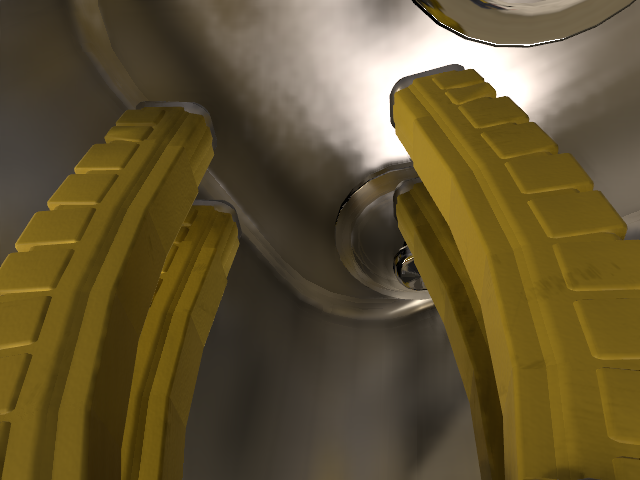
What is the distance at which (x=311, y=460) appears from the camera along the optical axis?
8.25 inches

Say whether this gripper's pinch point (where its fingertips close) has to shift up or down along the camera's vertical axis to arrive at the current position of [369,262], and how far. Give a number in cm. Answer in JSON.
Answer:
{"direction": "down", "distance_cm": 2.7}

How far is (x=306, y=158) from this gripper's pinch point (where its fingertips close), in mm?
69

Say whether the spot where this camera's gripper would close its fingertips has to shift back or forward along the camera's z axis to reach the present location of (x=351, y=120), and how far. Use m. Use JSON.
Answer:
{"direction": "forward", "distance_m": 0.056}

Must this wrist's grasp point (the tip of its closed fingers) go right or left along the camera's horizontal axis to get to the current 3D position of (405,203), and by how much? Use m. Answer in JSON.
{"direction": "right", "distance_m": 0.025}

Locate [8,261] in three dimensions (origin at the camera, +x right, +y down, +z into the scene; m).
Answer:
(-0.053, 0.004, 0.095)

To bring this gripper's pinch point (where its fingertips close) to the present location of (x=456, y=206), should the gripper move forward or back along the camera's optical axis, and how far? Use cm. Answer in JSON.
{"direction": "back", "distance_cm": 4.4}

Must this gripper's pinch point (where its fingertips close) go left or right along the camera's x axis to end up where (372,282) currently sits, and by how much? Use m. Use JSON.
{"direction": "right", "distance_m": 0.025}

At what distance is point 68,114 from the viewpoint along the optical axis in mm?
179

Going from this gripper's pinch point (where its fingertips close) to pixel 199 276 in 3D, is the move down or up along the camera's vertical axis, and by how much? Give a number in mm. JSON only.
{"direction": "down", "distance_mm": 26}

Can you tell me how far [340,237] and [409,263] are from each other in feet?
0.113

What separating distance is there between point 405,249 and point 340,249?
0.033 m

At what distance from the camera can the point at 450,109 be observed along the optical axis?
0.117m

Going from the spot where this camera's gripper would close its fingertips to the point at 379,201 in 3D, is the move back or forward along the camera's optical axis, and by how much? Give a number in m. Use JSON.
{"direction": "forward", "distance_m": 0.068}

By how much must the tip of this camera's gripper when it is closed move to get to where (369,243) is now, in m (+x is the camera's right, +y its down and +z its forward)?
(0.023, 0.019, 0.080)

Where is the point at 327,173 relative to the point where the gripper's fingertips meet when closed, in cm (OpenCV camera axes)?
(0.6, -0.8, 7.0)

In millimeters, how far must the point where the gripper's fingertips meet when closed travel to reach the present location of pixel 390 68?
65

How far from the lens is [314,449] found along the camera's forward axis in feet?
0.698

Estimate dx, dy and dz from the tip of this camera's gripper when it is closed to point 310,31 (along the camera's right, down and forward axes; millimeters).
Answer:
(0, -51, 38)

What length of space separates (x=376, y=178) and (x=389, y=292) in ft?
0.188
